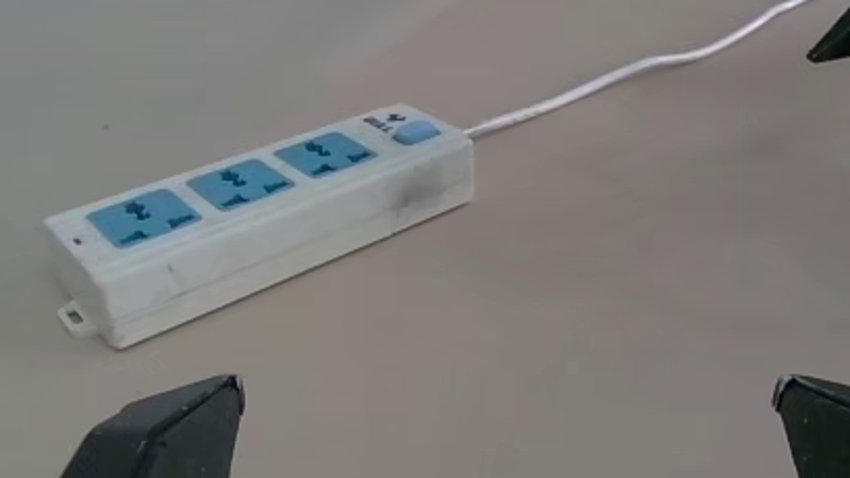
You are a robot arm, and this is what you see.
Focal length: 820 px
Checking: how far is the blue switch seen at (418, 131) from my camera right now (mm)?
It's 361 millimetres away.
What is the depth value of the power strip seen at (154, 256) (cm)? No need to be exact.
Somewhere near 29 centimetres.
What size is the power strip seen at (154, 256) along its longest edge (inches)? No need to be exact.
About 7 inches, I think.
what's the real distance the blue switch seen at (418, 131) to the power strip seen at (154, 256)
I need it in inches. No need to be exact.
Approximately 5 inches.
